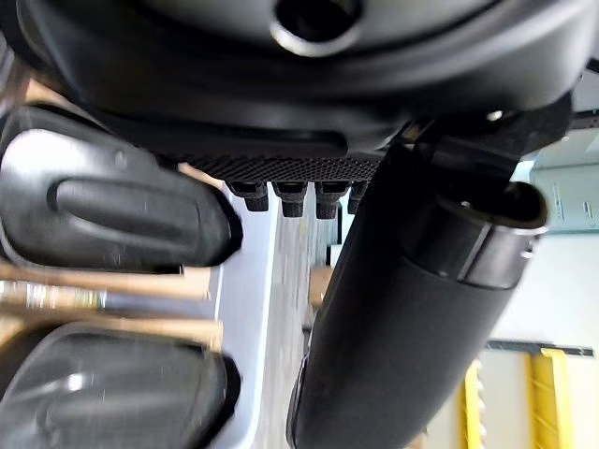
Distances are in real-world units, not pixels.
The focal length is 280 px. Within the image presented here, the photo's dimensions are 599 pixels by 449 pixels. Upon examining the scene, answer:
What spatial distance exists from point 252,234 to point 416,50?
450mm

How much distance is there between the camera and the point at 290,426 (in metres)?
0.10

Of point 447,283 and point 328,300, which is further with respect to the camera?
point 328,300

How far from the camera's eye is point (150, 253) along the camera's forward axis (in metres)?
0.32

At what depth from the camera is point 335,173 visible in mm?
91

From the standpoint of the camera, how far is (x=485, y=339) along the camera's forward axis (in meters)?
0.07

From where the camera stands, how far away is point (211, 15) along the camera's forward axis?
0.136 ft

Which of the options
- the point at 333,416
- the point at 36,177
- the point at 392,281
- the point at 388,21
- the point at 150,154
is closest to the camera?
the point at 388,21

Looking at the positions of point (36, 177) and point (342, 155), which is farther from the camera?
point (36, 177)

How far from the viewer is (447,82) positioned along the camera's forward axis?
1.77 inches

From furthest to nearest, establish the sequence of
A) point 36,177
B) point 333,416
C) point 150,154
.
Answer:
point 150,154 > point 36,177 > point 333,416

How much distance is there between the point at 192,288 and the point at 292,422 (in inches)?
12.59

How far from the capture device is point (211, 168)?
0.09 meters

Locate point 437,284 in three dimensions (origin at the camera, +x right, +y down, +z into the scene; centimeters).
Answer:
(2.5, 1.0, 5.7)

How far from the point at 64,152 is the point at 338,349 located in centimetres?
31.2

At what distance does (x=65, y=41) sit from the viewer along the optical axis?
0.145 ft

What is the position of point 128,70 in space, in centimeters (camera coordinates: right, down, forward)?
(-3.1, -2.8, 4.7)

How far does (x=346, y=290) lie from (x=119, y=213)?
0.997 feet

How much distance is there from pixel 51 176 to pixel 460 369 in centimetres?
33.2

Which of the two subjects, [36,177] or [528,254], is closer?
[528,254]

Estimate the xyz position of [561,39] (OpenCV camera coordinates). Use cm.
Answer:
(3.5, -2.8, 4.0)

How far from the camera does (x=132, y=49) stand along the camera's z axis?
1.76 inches
